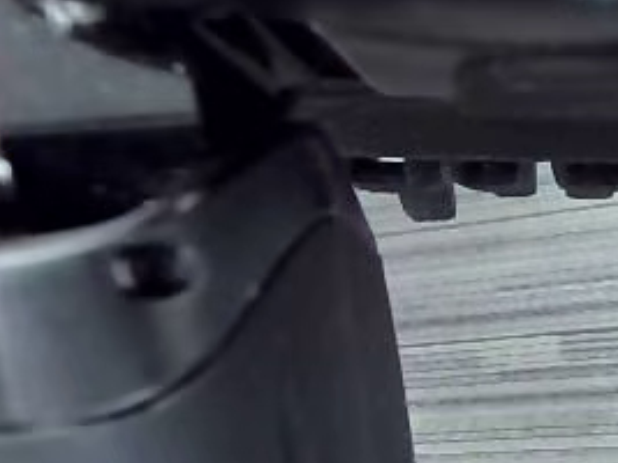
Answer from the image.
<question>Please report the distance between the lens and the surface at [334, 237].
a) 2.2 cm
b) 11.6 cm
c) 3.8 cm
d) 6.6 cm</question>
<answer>d</answer>
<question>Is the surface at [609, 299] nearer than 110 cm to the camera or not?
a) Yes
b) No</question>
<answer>a</answer>
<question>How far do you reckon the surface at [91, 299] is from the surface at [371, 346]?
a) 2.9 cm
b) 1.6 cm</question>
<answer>a</answer>
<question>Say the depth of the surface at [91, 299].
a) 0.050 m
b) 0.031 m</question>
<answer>a</answer>
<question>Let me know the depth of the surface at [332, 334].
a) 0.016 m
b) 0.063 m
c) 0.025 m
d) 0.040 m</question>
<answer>b</answer>
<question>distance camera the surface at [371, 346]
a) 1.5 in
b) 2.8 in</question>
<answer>b</answer>
